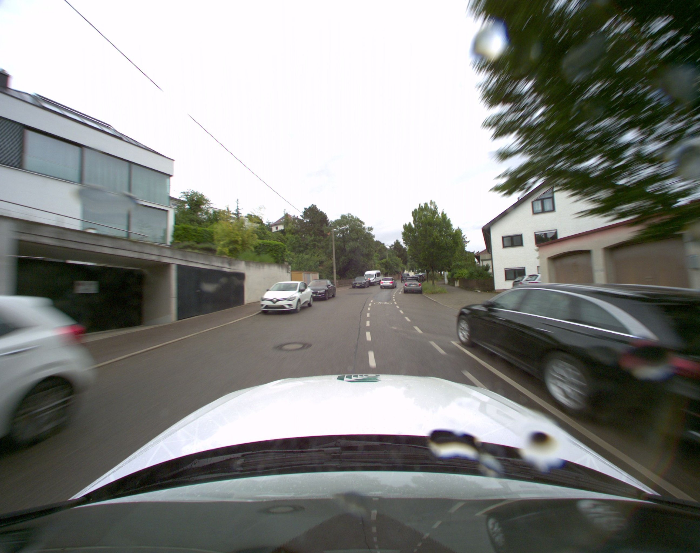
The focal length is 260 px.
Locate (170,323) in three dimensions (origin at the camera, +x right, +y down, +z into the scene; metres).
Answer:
(-7.09, 1.86, 10.08)

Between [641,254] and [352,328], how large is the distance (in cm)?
969

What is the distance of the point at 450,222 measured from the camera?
86.7 ft

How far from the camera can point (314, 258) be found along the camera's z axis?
177ft

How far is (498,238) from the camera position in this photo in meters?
21.8

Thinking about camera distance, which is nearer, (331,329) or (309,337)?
(309,337)

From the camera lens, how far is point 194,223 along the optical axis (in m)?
58.1

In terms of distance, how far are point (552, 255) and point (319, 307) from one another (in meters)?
11.7

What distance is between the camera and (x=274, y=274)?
2022cm

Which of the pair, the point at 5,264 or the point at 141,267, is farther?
the point at 141,267

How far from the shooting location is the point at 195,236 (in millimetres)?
21247

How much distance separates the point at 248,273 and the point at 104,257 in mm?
8566

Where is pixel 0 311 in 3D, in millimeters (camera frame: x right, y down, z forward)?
(-3250, 327, 2401)

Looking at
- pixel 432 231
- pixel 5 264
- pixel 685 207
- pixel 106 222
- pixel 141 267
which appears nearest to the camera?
pixel 685 207

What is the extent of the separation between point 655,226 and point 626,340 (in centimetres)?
280

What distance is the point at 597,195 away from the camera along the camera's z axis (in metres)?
4.35

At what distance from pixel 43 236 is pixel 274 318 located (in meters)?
6.88

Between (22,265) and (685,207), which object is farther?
(22,265)

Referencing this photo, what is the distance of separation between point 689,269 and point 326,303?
1523 cm

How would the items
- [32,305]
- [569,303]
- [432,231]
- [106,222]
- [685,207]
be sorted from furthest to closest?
[432,231]
[106,222]
[685,207]
[569,303]
[32,305]

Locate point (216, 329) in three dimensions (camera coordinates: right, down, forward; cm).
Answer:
(-452, 177, 856)

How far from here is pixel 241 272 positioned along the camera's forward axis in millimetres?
15588

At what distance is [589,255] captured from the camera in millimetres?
10443
